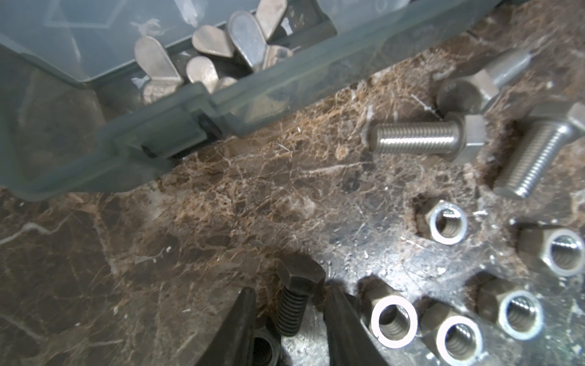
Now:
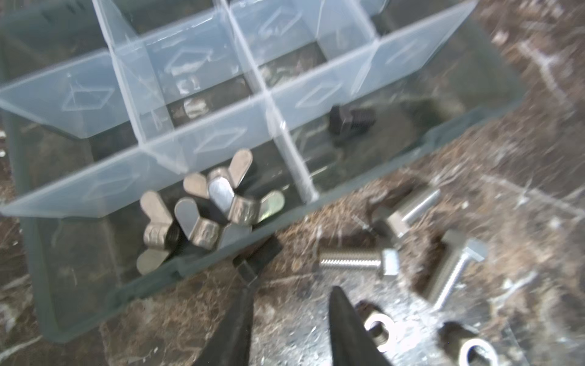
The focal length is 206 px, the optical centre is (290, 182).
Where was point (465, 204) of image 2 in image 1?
[550, 84]
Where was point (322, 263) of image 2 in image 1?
[380, 142]
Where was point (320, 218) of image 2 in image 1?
[371, 96]
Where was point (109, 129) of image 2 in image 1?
out of view
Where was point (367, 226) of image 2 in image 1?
[430, 107]
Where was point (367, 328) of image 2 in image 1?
[432, 219]
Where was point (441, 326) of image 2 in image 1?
[511, 222]
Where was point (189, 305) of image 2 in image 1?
[208, 198]
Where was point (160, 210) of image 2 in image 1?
[162, 62]
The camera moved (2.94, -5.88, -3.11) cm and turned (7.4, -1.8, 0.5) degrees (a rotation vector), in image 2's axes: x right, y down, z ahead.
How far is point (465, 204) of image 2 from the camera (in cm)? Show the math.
Match in image 1: (550, 84)
Lens distortion: small, but non-square pixels can throw off triangulation
Depth by eye ~ 16.1 cm
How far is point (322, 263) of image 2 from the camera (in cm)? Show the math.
Match in image 1: (380, 142)
Lens distortion: small
With the camera's turn undone = (380, 142) rotated by (-7.4, 1.8, -0.5) degrees = (386, 168)
Parallax in y = 168 - 263 = -95 px
Pixels from centre = 168 - 182 = -14 px
Depth = (focal length * move down - pixels from centre * move ahead) / parallax = (206 * (-5.88) - (-14) * (-3.11)) / (-95) = (-1211.28 - 43.54) / (-95) = -1254.82 / (-95) = 13.2 cm
